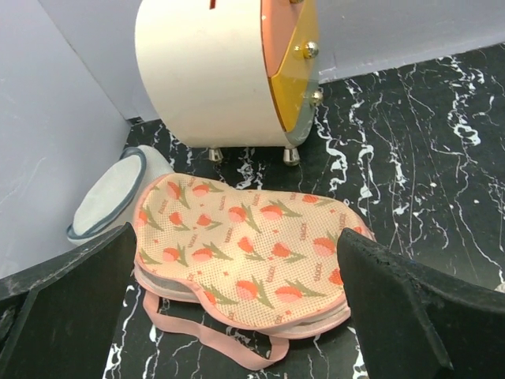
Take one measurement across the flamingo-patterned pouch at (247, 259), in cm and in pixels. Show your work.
Physical size ≈ 20.6 cm
Endpoints: (232, 358), (259, 191)
Apparent size = √((259 - 232)² + (358 - 191)²) = 169 px
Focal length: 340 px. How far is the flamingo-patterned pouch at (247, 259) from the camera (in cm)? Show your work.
Distance from the camera = focal length × physical size / apparent size = 340 × 20.6 / 169 = 41.4 cm
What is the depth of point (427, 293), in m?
0.077
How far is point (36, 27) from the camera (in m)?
0.540
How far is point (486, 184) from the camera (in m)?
0.396
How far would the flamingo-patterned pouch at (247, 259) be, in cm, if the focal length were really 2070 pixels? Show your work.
Distance from the camera = focal length × physical size / apparent size = 2070 × 20.6 / 169 = 252.3 cm
